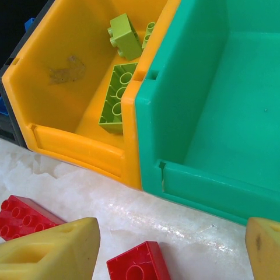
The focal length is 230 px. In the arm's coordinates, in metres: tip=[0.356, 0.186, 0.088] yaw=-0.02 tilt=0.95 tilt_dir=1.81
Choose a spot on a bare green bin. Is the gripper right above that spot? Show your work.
Bare green bin: pixel (265, 116)
Where the gripper would land: (208, 239)
Offset right in the picture ≈ 0.051 m
Offset up in the picture ≈ 0.086 m
Picture right, in the arm's axes = (cos(yaw), sin(yaw)) = (cos(-0.02), sin(-0.02)) = (1.000, -0.020)
Picture up, in the arm's axes = (-sin(yaw), cos(yaw)) = (0.020, 1.000)
Move = offset right × picture right + offset up × picture up = 0.051 × (1.000, -0.020) + 0.086 × (0.020, 1.000) = (0.053, 0.085) m
Goal = tip + move = (0.356, 0.186) + (0.053, 0.085) = (0.409, 0.271) m
Length of the move = √(0.053² + 0.085²) = 0.100 m
Lined up (within 0.02 m)? 0.100 ≥ 0.02, so no
